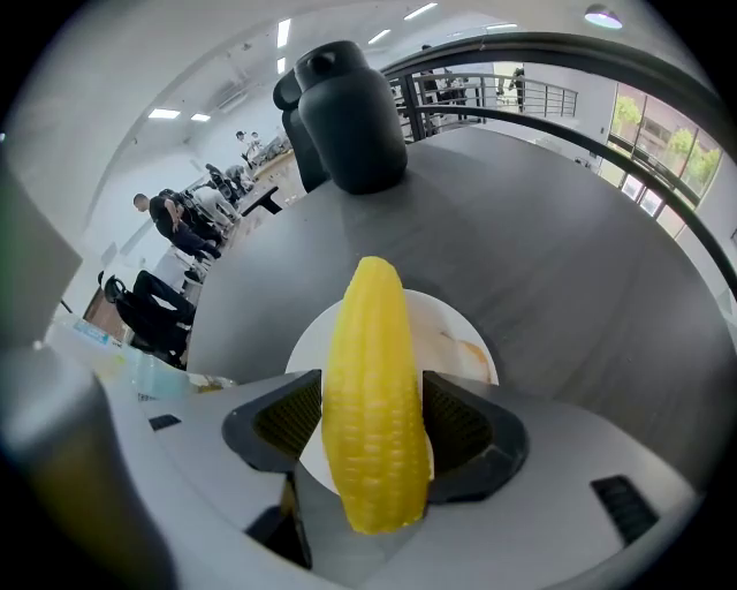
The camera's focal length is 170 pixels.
is the white plate seen at [461, 335] closer than 16 cm to the camera

Yes.

Could you figure out which of the surface at [240, 410] and the yellow corn cob seen at [372, 392] is farther away?

yellow corn cob seen at [372, 392]

How far does the camera sit from the surface at [437, 310]? Report lengths in cm. Just the number.

12.7

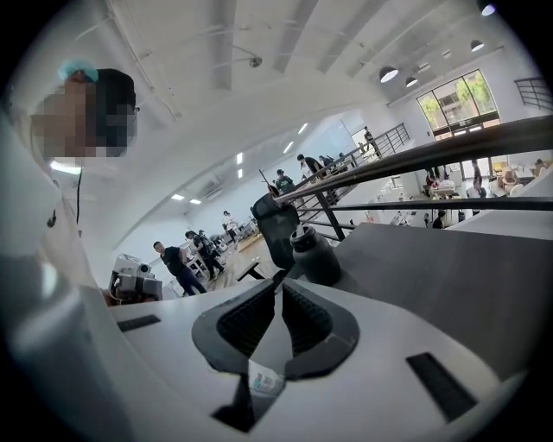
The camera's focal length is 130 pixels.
is the surface at [314, 313] closer than 3 cm to the camera

No.

Could you figure out which of the surface at [304, 229] and the surface at [329, 299] is farther away?

surface at [304, 229]

How far does the camera sit from the surface at [238, 314]? Report lengths in cm. Just the number.

6.5

